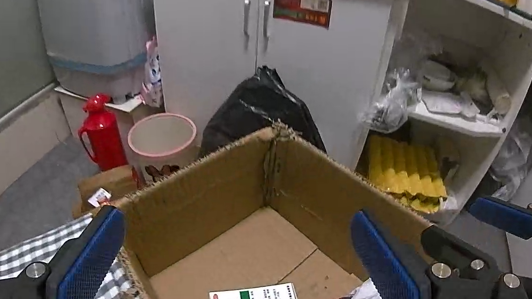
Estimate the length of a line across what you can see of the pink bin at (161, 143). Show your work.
Physical span ~ 23.9 cm
Opposite edges: (132, 159), (195, 126)
Span in pixels = sqrt((195 - 132)**2 + (159 - 126)**2) = 71 px
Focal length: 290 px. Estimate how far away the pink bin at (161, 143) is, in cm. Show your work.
Distance from the camera = focal length * physical span / span in pixels = 290 * 23.9 / 71 = 97.6 cm
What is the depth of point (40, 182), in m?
1.046
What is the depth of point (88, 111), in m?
0.882
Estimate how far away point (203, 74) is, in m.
0.910
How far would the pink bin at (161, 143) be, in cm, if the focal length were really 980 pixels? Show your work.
Distance from the camera = focal length * physical span / span in pixels = 980 * 23.9 / 71 = 329.9 cm
